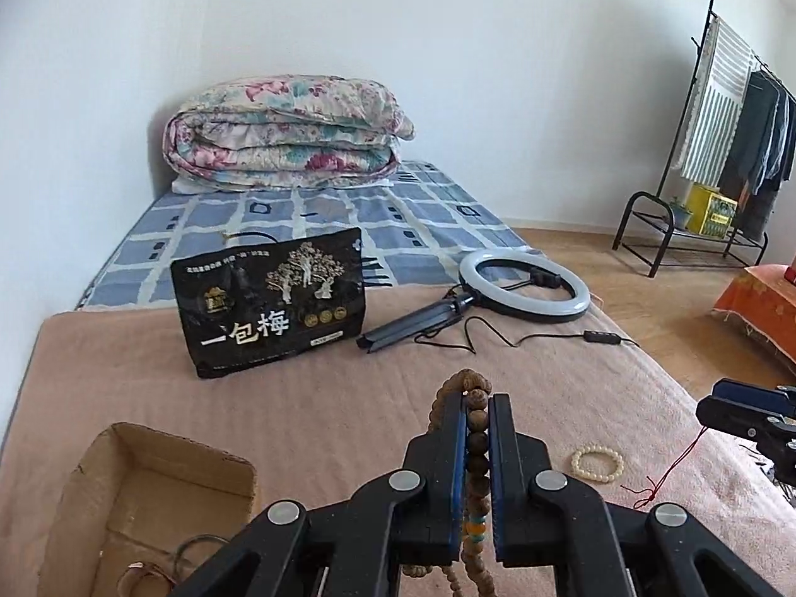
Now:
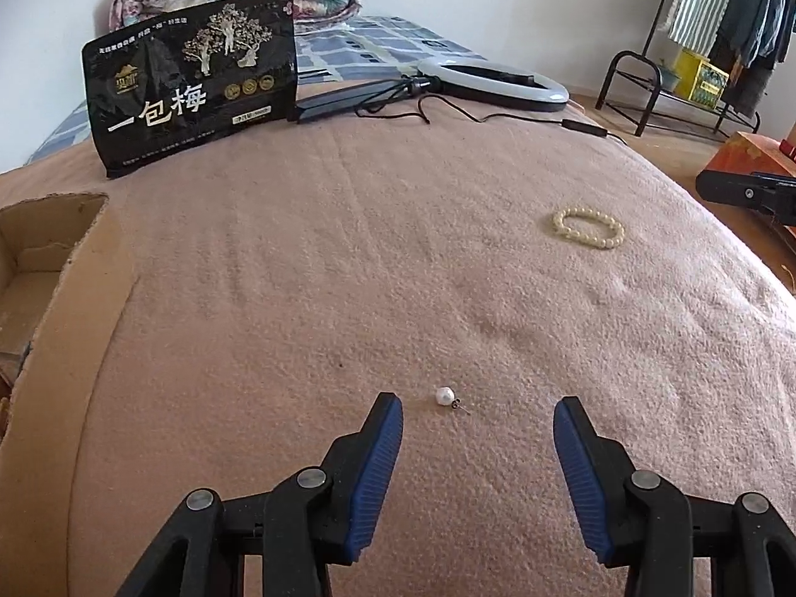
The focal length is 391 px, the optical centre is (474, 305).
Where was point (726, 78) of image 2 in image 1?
[734, 206]
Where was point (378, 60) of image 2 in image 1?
[420, 243]
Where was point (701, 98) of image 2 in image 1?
[711, 230]
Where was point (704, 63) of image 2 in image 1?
[714, 195]
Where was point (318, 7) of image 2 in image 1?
[361, 163]
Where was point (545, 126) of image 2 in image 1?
[569, 343]
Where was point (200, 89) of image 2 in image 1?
[283, 315]
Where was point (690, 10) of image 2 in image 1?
[701, 144]
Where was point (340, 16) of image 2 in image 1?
[381, 173]
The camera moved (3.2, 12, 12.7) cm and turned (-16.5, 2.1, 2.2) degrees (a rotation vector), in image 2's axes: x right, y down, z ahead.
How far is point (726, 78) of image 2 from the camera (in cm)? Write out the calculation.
In image 1: (734, 206)
Lens distortion: too large to triangulate
Depth ≈ 167.5 cm
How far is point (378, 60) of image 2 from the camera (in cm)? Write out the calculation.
In image 1: (420, 243)
Lens distortion: too large to triangulate
Depth ≈ 65.5 cm
